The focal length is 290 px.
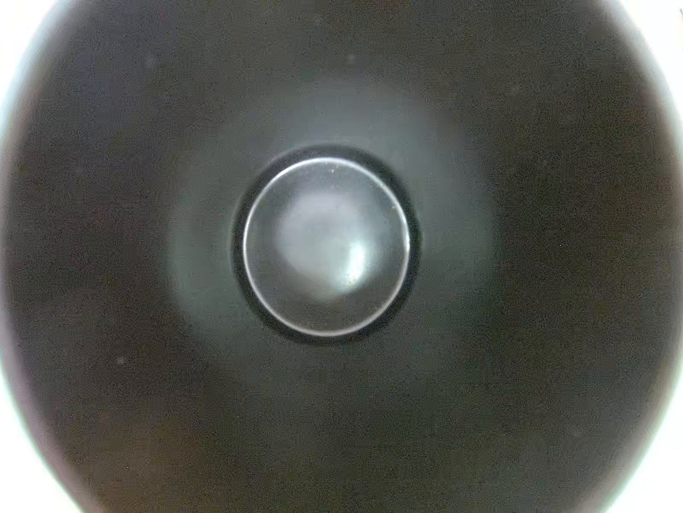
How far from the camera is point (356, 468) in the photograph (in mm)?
95

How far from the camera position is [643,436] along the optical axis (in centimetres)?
7.2

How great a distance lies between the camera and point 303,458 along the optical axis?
95 millimetres

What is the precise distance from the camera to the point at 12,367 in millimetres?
62

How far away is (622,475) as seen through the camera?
2.77 inches

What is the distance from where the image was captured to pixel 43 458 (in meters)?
0.060
